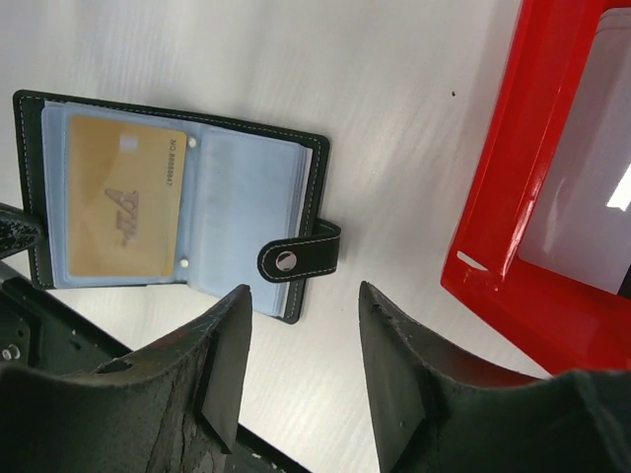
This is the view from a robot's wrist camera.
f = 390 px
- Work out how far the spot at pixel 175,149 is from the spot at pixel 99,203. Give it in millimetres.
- About 48 mm.
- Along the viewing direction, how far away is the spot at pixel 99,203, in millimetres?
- About 198 mm.
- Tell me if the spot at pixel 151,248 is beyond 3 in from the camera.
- Yes.
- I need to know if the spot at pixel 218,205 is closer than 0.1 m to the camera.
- No.
